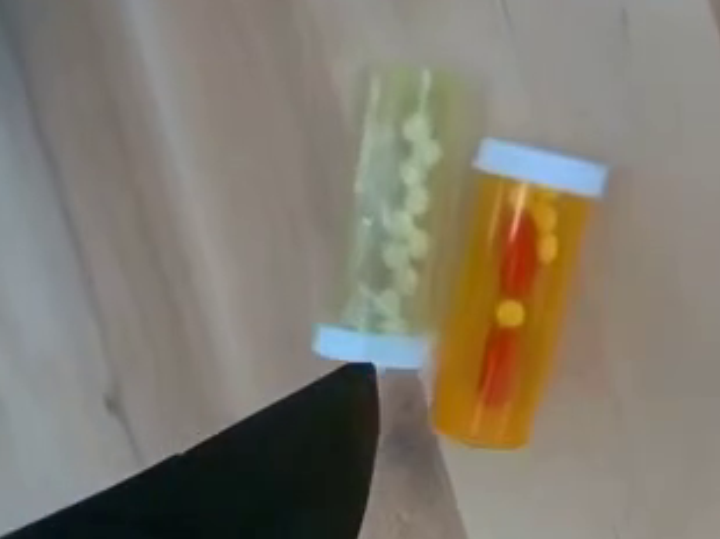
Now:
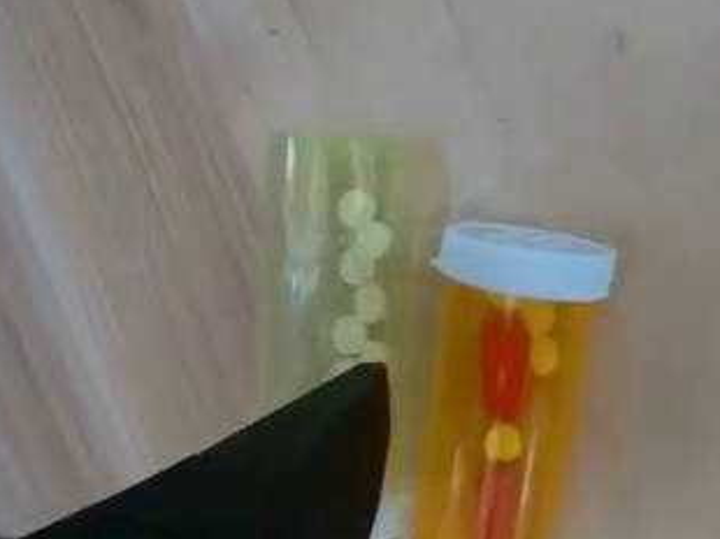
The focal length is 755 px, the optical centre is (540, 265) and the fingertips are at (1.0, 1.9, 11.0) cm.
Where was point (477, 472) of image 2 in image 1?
[490, 336]
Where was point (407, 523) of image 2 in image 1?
[436, 360]
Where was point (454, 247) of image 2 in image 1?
[489, 150]
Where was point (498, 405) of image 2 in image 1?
[508, 285]
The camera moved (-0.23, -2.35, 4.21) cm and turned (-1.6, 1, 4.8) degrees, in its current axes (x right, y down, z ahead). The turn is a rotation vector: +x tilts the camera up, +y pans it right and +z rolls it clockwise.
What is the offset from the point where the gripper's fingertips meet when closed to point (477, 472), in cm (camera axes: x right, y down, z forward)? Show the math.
Match in image 1: (490, 336)
Lens distortion: small
Without the rotation = (490, 336) rotated by (1.6, -1, -4.8) degrees = (482, 319)
Disparity in y = 319 − 472 = -153 px
Pixels from centre = 319 − 265 = 54 px
Depth = (focal length × move down − pixels from centre × move ahead) / disparity = (755 × (-2.35) − 54 × 4.21) / (-153) = (-1774.25 − 227.34) / (-153) = -2001.59 / (-153) = 13.1 cm
Right of the camera = (x − centre x) × depth / focal length = (477 − 540) × 13.1 / 755 = -1.1 cm
Down from the camera = (y − centre y) × depth / focal length = (472 − 265) × 13.1 / 755 = 3.6 cm
Offset = (right, down, depth) − fingertips = (-1.1, 3.6, 13.1) − (1.0, 1.9, 11.0) = (-2.1, 1.7, 2.1) cm
Would the fingertips close on that exact spot? no
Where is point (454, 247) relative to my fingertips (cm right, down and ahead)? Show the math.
Match in image 1: (489, 150)
Lens distortion: small
Without the rotation = (489, 150) rotated by (1.6, -1, -4.8) degrees = (465, 133)
Disparity in y = 133 − 247 = -114 px
Pixels from centre = 133 − 265 = -132 px
Depth = (focal length × move down − pixels from centre × move ahead) / disparity = (755 × (-2.35) − (-132) × 4.21) / (-114) = (-1774.25 − (-555.72)) / (-114) = -1218.53 / (-114) = 10.7 cm
Right of the camera = (x − centre x) × depth / focal length = (454 − 540) × 10.7 / 755 = -1.2 cm
Down from the camera = (y − centre y) × depth / focal length = (247 − 265) × 10.7 / 755 = -0.3 cm
Offset = (right, down, depth) − fingertips = (-1.2, -0.3, 10.7) − (1.0, 1.9, 11.0) = (-2.2, -2.2, -0.3) cm
Would the fingertips close on that exact spot? no
